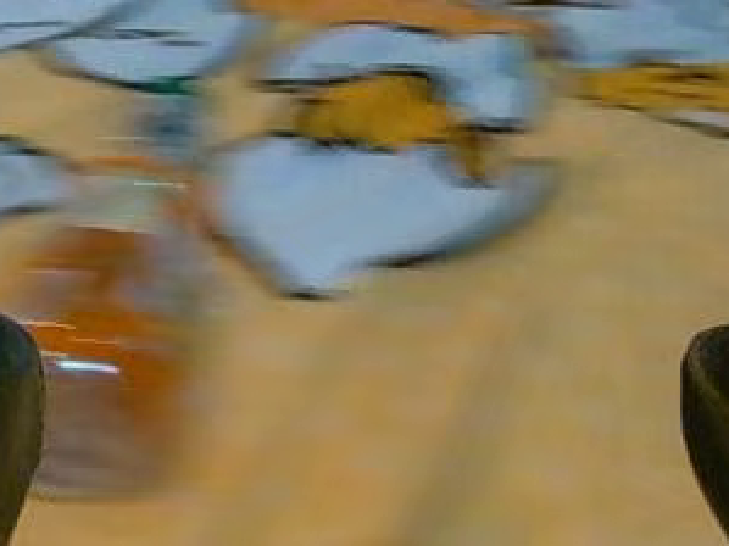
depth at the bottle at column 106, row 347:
9.8 in.
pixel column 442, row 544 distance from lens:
10.0 in.
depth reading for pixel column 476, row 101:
18.1 in.
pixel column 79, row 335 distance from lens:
9.7 in.
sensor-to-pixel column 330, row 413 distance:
11.2 in.
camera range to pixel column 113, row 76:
17.0 in.
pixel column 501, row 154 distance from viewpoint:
16.6 in.
